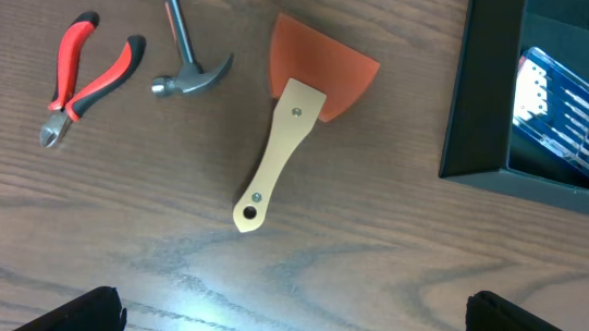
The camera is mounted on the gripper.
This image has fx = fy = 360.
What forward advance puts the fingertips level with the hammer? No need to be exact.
8 inches
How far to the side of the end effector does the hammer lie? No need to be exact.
3 inches left
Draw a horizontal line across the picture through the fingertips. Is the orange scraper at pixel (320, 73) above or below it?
above
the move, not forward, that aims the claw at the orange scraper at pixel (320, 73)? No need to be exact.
1 inch right and 1 inch up
